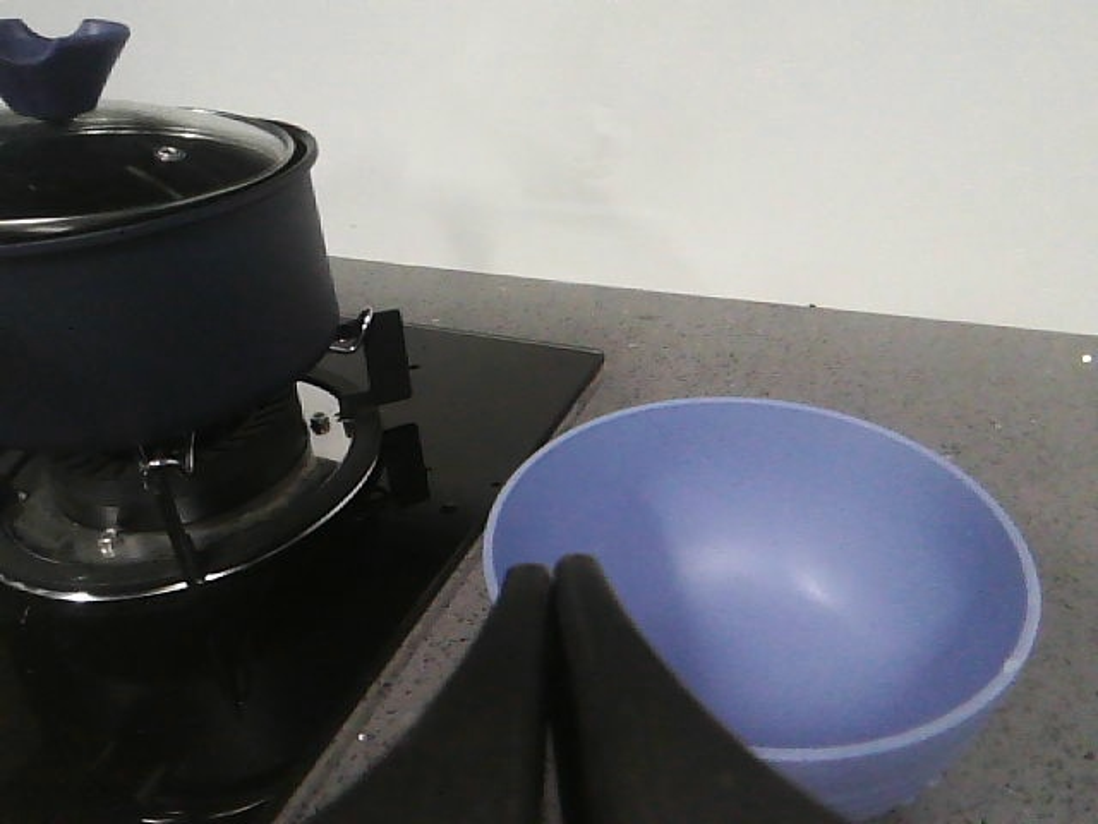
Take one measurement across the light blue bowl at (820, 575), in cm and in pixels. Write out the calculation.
True size: about 14.7 cm
Opposite edges: (566, 433), (995, 701)
Apparent size = sqrt((995 - 566)^2 + (701 - 433)^2) = 506 px
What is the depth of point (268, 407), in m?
0.363
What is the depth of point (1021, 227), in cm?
46.6
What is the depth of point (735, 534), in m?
0.309
